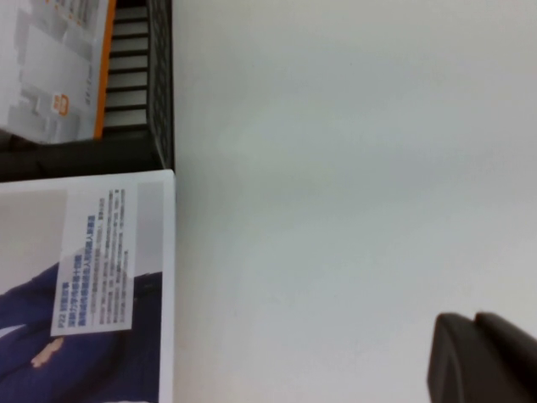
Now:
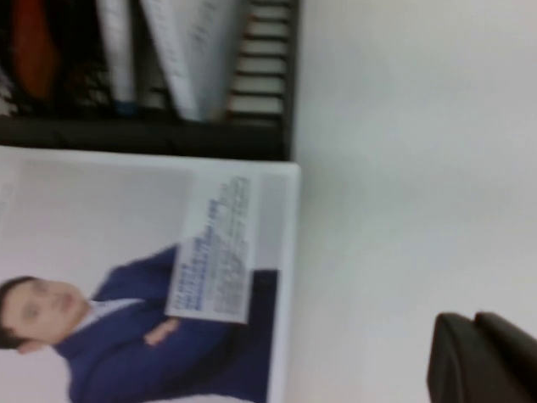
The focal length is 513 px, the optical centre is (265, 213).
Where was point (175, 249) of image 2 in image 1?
[57, 269]
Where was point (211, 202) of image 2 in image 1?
[89, 218]
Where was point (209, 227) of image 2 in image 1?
[89, 243]
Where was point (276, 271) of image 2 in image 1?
[159, 275]
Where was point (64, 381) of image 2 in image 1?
out of view
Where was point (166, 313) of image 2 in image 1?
[51, 334]
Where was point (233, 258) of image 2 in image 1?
[115, 268]
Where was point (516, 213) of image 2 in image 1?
[382, 189]
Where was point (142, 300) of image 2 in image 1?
[24, 326]
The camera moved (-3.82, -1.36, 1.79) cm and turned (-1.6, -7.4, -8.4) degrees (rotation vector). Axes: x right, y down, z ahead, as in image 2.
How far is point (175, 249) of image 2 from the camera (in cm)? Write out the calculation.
Match in image 1: (57, 269)
Lens distortion: small
Corrected for the turn = (57, 269) rotated by (1.6, 7.4, 8.4) degrees = (126, 228)
Parallax in x = 126 − 175 = -49 px
Pixels from centre = 126 − 265 = -139 px
Depth = (focal length × move right − pixels from centre × move ahead) / parallax = (513 × (-3.82) − (-139) × 1.79) / (-49) = (-1959.66 − (-248.81)) / (-49) = -1710.85 / (-49) = 34.9 cm
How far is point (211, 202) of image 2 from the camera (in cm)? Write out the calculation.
Match in image 1: (89, 218)
Lens distortion: small
Corrected for the turn = (89, 218) rotated by (1.6, 7.4, 8.4) degrees = (162, 184)
Parallax in x = 162 − 211 = -49 px
Pixels from centre = 162 − 265 = -103 px
Depth = (focal length × move right − pixels from centre × move ahead) / parallax = (513 × (-3.82) − (-103) × 1.79) / (-49) = (-1959.66 − (-184.37)) / (-49) = -1775.29 / (-49) = 36.2 cm
